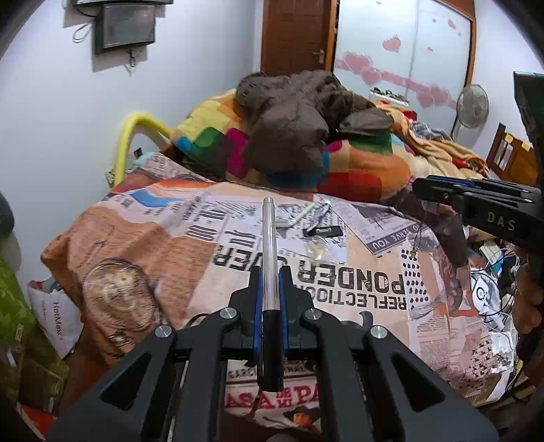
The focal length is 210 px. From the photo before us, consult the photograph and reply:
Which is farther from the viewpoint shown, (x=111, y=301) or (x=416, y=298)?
(x=416, y=298)

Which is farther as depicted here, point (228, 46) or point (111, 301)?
point (228, 46)

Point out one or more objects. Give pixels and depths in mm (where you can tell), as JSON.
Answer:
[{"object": "wooden door", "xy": [296, 32]}, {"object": "brown crumpled garment", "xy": [292, 115], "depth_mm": 419}, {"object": "white wall", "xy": [65, 101]}, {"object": "newspaper-print bedsheet", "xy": [168, 246], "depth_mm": 346}, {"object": "white tube-shaped wrapper", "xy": [306, 213], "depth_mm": 415}, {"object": "multicoloured patchwork blanket", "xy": [358, 163], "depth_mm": 505}]

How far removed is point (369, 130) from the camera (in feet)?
1.64

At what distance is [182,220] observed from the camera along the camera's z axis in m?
0.40

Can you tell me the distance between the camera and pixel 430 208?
450mm

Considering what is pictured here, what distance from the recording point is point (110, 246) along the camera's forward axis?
293 mm

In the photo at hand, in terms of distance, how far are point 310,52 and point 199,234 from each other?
8.858ft

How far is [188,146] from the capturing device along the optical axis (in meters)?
0.66

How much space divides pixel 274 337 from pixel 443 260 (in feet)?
1.65

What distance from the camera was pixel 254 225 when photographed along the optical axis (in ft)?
1.30

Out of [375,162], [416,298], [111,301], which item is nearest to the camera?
[111,301]

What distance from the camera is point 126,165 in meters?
0.96

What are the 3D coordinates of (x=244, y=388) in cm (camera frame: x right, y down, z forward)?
(-3.9, 23.8, 22.9)

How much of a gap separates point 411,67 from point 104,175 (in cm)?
262.5

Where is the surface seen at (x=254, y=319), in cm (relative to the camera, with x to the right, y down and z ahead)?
(-0.7, 4.0, 7.9)

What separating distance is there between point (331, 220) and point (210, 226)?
236mm

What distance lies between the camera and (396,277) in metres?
0.31
